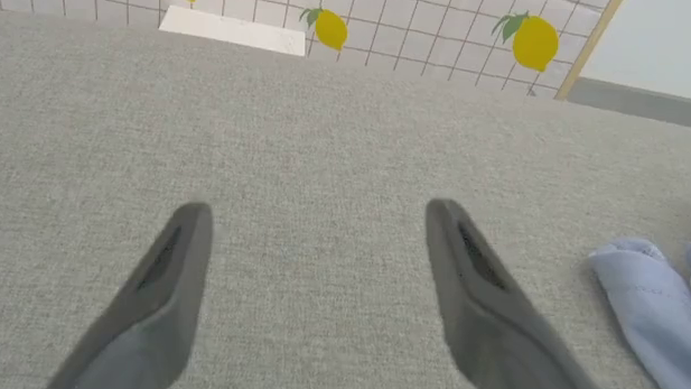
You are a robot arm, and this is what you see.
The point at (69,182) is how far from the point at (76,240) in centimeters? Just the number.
3.4
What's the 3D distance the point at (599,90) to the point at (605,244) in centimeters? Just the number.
97.8
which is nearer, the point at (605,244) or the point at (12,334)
point at (12,334)
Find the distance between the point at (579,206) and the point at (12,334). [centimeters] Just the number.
26.5
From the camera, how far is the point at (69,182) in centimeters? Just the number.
22.3
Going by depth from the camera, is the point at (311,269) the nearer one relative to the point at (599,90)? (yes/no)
Yes
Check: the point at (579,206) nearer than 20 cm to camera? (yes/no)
No
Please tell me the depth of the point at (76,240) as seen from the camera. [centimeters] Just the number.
20.2
